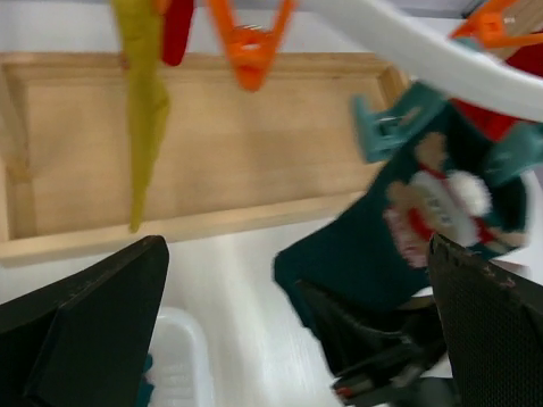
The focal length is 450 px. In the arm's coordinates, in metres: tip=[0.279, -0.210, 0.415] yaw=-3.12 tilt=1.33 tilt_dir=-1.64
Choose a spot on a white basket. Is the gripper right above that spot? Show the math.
White basket: pixel (182, 405)
Going straight down, the gripper lands at: (183, 343)
Error right in the picture ~ 0.007 m
Error up in the picture ~ -0.052 m
Picture right, in the arm's axes = (cos(yaw), sin(yaw)) = (cos(-3.12), sin(-3.12)) = (-1.000, -0.022)
Picture up, in the arm's axes = (-sin(yaw), cos(yaw)) = (0.022, -1.000)
Move = error right * picture right + error up * picture up = 0.007 * (-1.000, -0.022) + (-0.052) * (0.022, -1.000) = (-0.008, 0.052) m
Goal = tip + move = (0.279, -0.210) + (-0.008, 0.052) = (0.271, -0.158) m
Length of the move = sqrt((-0.008)**2 + 0.052**2) = 0.053 m
Lined up (within 0.02 m)? 0.053 >= 0.02, so no
